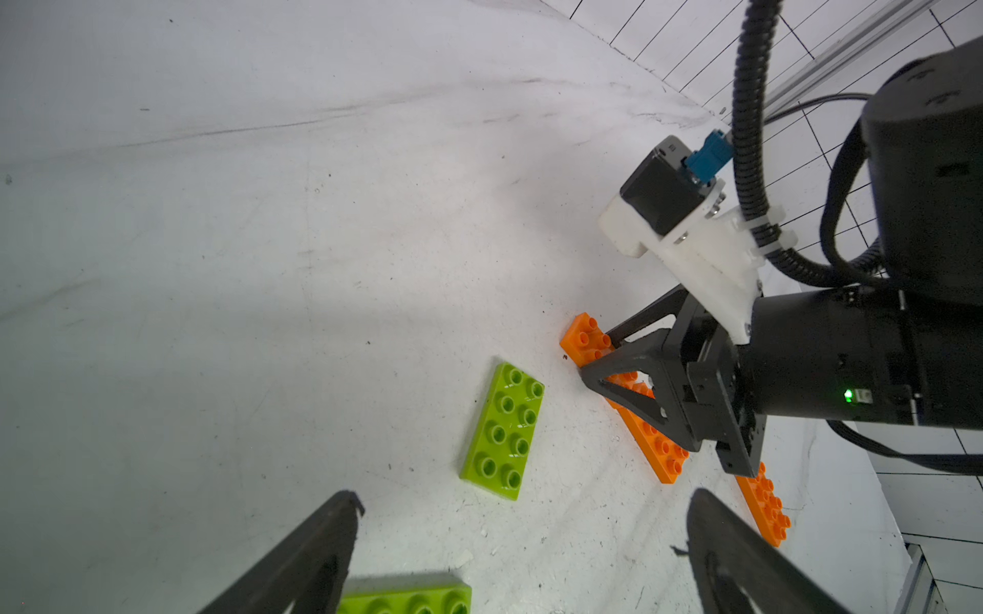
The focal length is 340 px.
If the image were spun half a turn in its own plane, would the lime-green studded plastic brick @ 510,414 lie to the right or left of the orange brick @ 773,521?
right
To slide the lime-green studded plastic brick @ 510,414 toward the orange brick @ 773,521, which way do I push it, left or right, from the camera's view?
right
